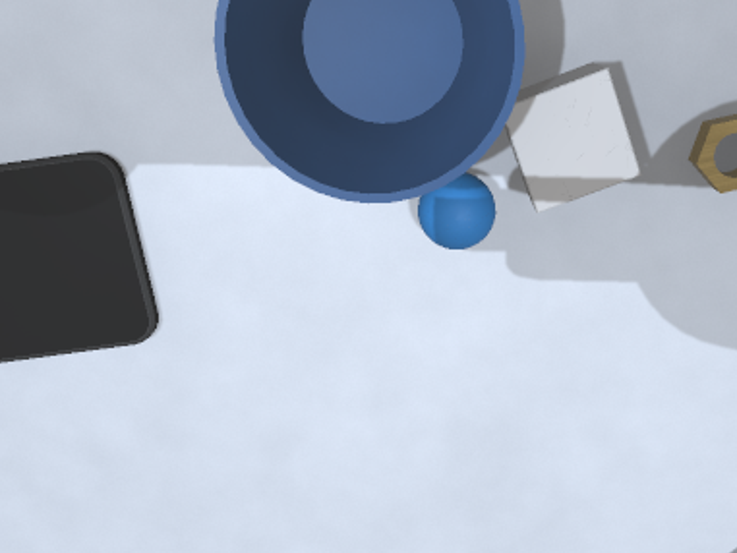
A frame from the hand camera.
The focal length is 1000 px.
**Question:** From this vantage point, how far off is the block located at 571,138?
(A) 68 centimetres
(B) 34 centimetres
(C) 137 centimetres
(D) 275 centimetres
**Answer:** (B)

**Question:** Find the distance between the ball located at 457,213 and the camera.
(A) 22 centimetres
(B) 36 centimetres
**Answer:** (B)

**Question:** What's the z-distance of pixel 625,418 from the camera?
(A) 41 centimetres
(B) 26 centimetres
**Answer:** (A)

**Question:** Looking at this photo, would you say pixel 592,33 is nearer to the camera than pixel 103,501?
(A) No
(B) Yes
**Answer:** (B)

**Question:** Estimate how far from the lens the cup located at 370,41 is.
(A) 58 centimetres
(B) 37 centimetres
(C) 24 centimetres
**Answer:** (B)

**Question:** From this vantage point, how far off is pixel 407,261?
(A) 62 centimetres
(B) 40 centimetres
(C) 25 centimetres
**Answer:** (B)

